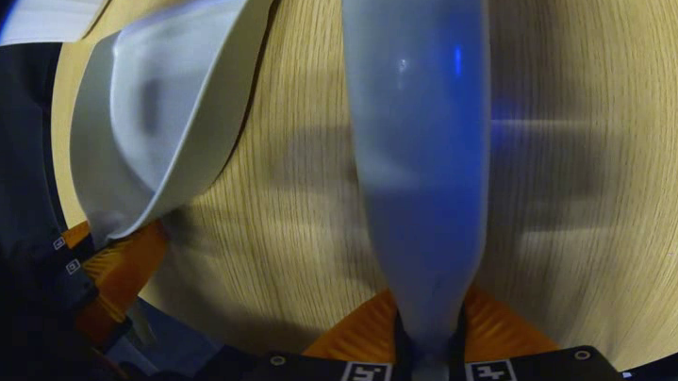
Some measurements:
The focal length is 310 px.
pixel (573, 294) depth estimate - 13 cm
pixel (490, 371) to pixel (550, 68) straight line - 13 cm
pixel (427, 236) range from camera - 9 cm
pixel (490, 371) z distance from camera - 7 cm
direct distance pixel (363, 334)–pixel (427, 236) - 5 cm
pixel (363, 334) observed depth - 10 cm
Euclidean pixel (391, 247)–pixel (573, 294) - 13 cm
